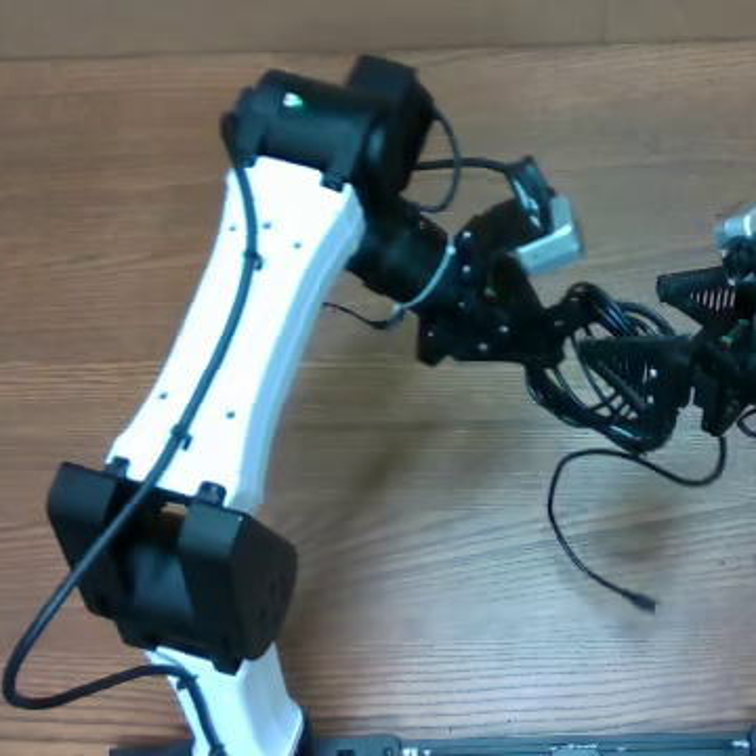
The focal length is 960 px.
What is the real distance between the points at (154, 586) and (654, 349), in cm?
30.7
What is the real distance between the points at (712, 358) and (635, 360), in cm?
4.8
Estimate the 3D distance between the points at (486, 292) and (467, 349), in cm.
6.5
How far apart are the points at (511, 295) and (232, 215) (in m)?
0.192
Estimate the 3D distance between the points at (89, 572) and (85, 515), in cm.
4.6
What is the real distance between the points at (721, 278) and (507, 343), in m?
0.153
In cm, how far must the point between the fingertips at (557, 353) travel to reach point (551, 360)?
0.7
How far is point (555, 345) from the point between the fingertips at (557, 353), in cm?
1.4
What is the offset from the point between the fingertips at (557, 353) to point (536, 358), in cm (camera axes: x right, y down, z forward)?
-1.5, 0.3, -0.7
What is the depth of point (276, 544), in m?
0.487
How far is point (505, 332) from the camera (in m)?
0.671
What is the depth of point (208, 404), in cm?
45.0
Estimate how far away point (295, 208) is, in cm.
48.4
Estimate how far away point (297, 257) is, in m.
0.479
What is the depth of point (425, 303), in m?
0.609
